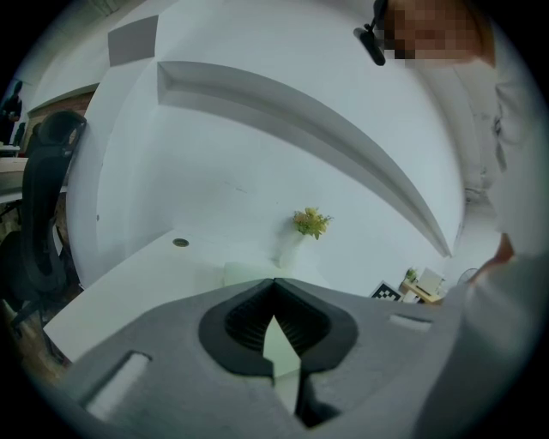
ok so pixel (242, 209) and pixel (365, 207), which one is further away from the camera in this shot
pixel (365, 207)
the depth at pixel (334, 113)? Answer in centimetres. Just the number.
42.7
I wonder if pixel (315, 150) is further away from the camera than pixel (179, 268). Return a boolean.
True
Range to pixel (303, 198)? Answer in centimetres. Just the number.
63.5
Pixel (274, 201) is how far from the camera? Answer in centimetres. Just the number.
61.3
How far is pixel (303, 198) to pixel (315, 150)? Answer in centimetres. Just the number.
25.3
Not the pixel distance, the real one: how far is pixel (242, 209) from pixel (274, 201)? Answer in centimetres. Just the number.
15.6
